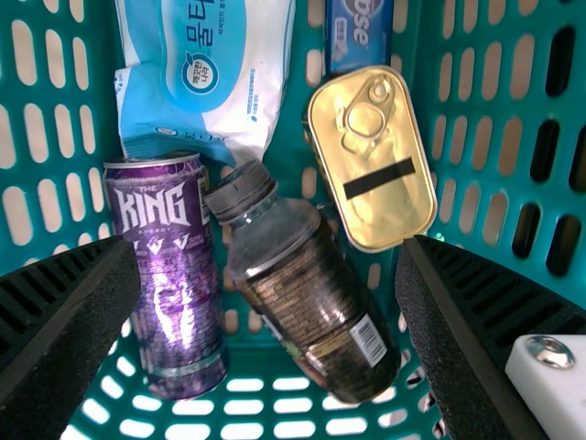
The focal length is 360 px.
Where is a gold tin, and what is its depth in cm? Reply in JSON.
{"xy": [389, 205], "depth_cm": 20.7}
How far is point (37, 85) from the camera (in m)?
0.16
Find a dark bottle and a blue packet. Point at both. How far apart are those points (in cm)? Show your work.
Dark bottle: at (307, 303), depth ≈ 19.6 cm
Blue packet: at (357, 32), depth ≈ 20.3 cm
Difference in the image plane ≈ 15.5 cm
Depth difference = 20.3 − 19.6 = 0.7 cm
Straight-line distance = √(difference in the image plane² + depth difference²) = √(15.5² + 0.7²) = 15.5 cm
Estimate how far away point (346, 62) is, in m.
0.21
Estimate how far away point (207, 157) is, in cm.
22.5
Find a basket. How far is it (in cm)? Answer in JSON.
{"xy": [494, 55], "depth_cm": 16.6}
